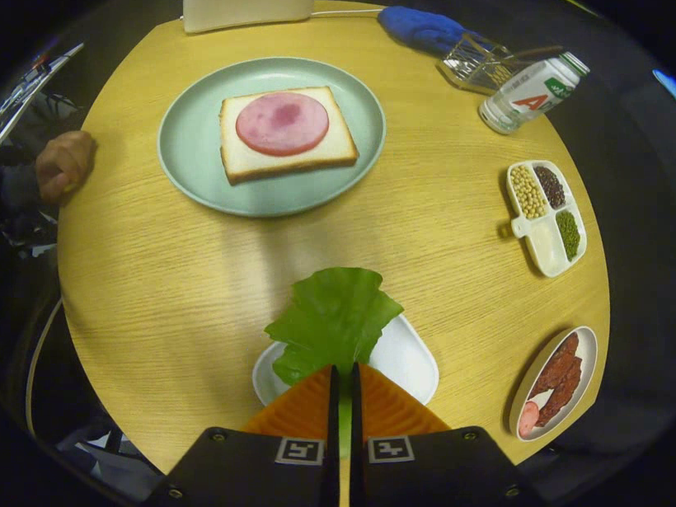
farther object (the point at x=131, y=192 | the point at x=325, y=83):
The point at x=325, y=83.
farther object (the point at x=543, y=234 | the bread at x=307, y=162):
The point at x=543, y=234.
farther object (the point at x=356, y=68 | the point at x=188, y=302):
The point at x=356, y=68.
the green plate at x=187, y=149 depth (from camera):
19.9 cm.
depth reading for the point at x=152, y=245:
18.5 cm.
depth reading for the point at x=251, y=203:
20.3 cm.
